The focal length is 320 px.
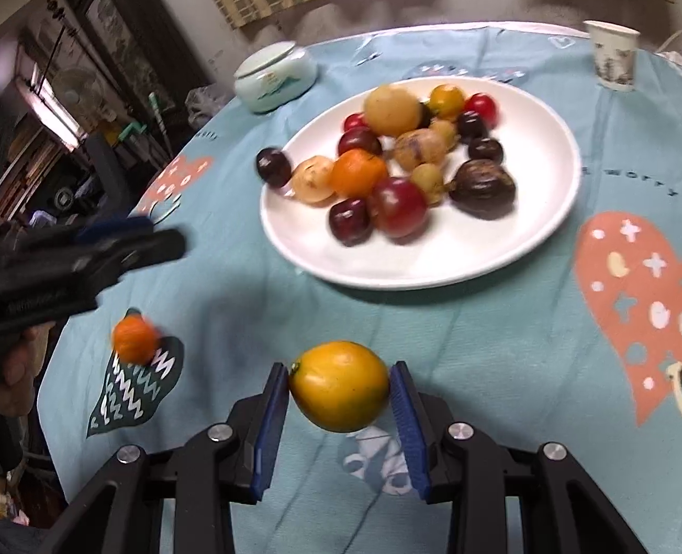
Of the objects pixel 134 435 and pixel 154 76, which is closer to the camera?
pixel 134 435

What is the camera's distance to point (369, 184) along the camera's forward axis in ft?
0.71

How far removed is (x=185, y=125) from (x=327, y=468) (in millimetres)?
1703

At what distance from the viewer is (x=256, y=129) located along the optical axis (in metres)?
0.41

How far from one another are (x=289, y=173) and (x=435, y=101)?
14.6 centimetres

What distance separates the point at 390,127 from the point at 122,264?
0.674ft

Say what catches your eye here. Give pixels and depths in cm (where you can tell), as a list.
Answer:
- pale lidded jar [276,77]: 39.8 cm
- orange [358,172]: 21.6 cm
- paper cup [613,61]
- white plate [529,247]: 14.6 cm
- yellow-orange fruit [339,385]: 11.0 cm

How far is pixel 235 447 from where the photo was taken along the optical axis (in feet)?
0.23

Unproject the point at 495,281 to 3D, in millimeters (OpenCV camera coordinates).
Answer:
(93, 2, 178)

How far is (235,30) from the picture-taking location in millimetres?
1047

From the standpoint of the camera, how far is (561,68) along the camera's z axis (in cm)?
27.0

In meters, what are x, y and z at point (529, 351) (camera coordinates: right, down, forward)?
(0.103, 0.039, 0.150)

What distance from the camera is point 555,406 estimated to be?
12.9 cm

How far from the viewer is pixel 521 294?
0.17 metres

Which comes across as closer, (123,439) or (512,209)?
(512,209)

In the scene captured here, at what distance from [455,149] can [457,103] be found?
0.05 m

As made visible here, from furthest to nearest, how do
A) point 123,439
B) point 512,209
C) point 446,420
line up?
point 123,439
point 512,209
point 446,420

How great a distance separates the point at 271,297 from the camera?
23.6cm
